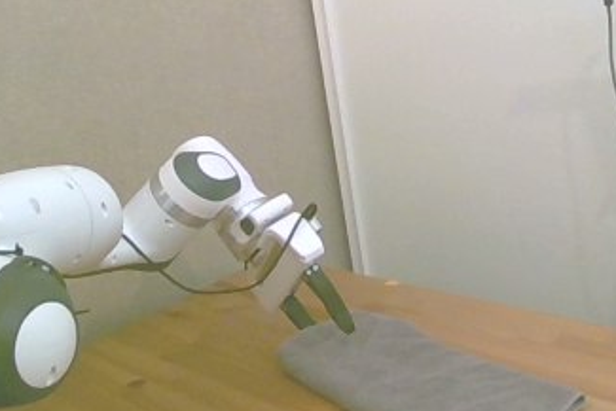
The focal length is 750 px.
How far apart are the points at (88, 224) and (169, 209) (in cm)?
20.5
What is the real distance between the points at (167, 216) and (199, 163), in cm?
7.8
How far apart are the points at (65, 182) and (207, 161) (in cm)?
25.8
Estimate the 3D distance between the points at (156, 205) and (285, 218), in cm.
16.3
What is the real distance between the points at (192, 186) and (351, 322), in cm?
27.1
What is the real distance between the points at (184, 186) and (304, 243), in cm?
16.6
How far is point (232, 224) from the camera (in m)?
1.020
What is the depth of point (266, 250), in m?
1.023
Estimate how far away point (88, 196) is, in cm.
75.1
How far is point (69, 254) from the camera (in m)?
0.738
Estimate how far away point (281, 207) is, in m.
0.991
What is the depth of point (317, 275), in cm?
98.8
